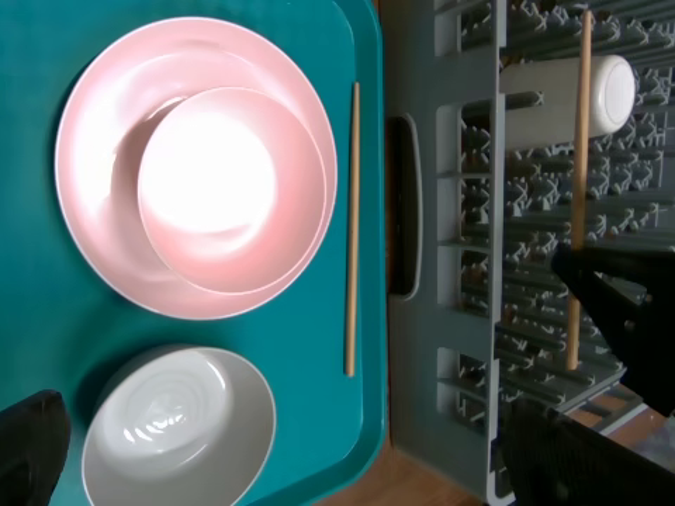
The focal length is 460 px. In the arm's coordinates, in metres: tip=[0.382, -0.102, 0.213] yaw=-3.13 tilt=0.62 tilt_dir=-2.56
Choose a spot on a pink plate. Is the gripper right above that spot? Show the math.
Pink plate: at (182, 56)
Going straight down, the gripper lands at: (110, 271)
Gap right in the image: about 0.049 m
Gap up in the image: about 0.128 m
Image right, in the arm's axes = (cos(yaw), sin(yaw)) = (cos(-3.13), sin(-3.13)) = (-1.000, -0.012)
Image up, in the arm's axes = (-sin(yaw), cos(yaw)) = (0.012, -1.000)
Move = gap right * image right + gap up * image up = 0.049 * (-1.000, -0.012) + 0.128 * (0.012, -1.000) = (-0.047, -0.129) m
Target = tip + move = (0.382, -0.102) + (-0.047, -0.129) = (0.335, -0.231) m
Distance to move = sqrt((-0.047)^2 + (-0.129)^2) = 0.137 m
Lined up (within 0.02 m)? 0.137 >= 0.02, so no
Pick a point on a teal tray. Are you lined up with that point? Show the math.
Teal tray: at (38, 329)
Going straight down, the gripper lands at: (110, 271)
Gap right in the image: about -0.037 m
Gap up in the image: about -0.035 m
Image right, in the arm's axes = (cos(yaw), sin(yaw)) = (cos(-3.13), sin(-3.13)) = (-1.000, -0.012)
Image up, in the arm's axes = (-sin(yaw), cos(yaw)) = (0.012, -1.000)
Move = gap right * image right + gap up * image up = -0.037 * (-1.000, -0.012) + (-0.035) * (0.012, -1.000) = (0.037, 0.035) m
Target = tip + move = (0.382, -0.102) + (0.037, 0.035) = (0.419, -0.067) m
Distance to move = sqrt(0.037^2 + 0.035^2) = 0.051 m
Lined up (within 0.02 m)? 0.051 >= 0.02, so no
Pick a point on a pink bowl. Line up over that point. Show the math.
Pink bowl: at (232, 197)
Going straight down, the gripper lands at: (110, 271)
Gap right in the image: about 0.083 m
Gap up in the image: about 0.042 m
Image right, in the arm's axes = (cos(yaw), sin(yaw)) = (cos(-3.13), sin(-3.13)) = (-1.000, -0.012)
Image up, in the arm's axes = (-sin(yaw), cos(yaw)) = (0.012, -1.000)
Move = gap right * image right + gap up * image up = 0.083 * (-1.000, -0.012) + 0.042 * (0.012, -1.000) = (-0.082, -0.043) m
Target = tip + move = (0.382, -0.102) + (-0.082, -0.043) = (0.300, -0.145) m
Distance to move = sqrt((-0.082)^2 + (-0.043)^2) = 0.093 m
Lined up before the move (within 0.02 m)? 0.093 >= 0.02, so no
